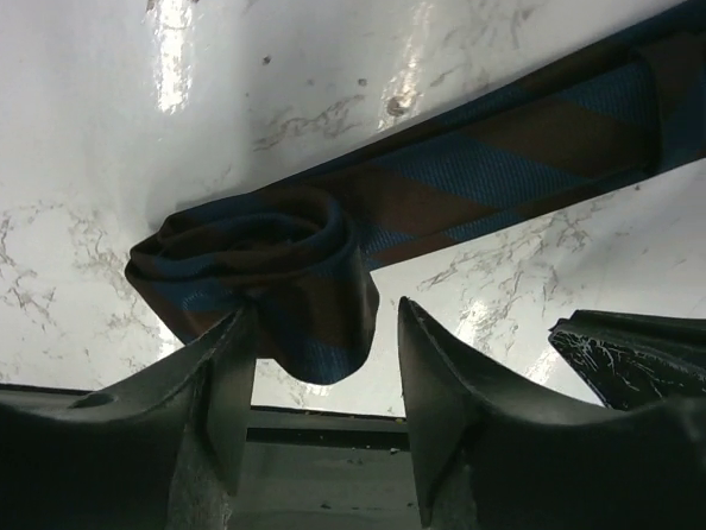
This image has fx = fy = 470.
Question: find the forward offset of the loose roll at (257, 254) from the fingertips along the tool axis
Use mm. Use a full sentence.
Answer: The axial distance from the jaws to the loose roll at (257, 254) is 5 mm.

